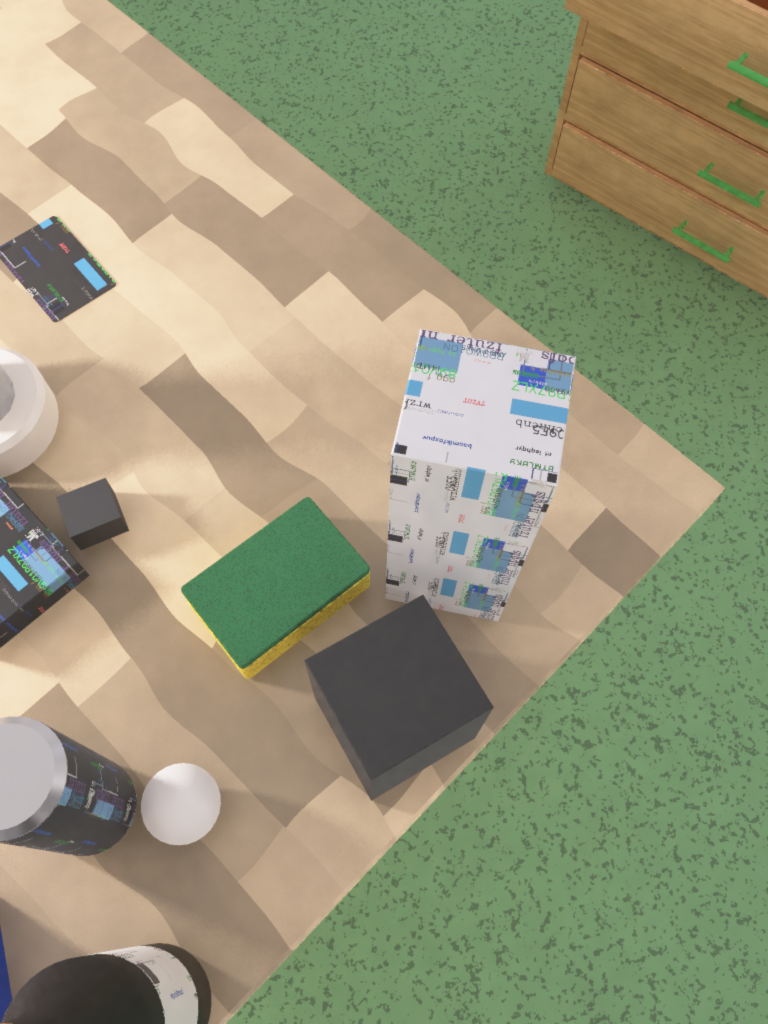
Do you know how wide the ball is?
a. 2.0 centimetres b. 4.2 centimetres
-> b
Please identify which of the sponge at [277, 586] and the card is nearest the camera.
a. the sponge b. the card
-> a
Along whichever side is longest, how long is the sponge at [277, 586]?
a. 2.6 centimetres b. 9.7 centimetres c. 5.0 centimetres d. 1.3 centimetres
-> b
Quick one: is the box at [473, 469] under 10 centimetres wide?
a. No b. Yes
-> b
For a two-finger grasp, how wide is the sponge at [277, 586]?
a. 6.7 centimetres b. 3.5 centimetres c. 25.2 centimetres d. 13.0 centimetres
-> a
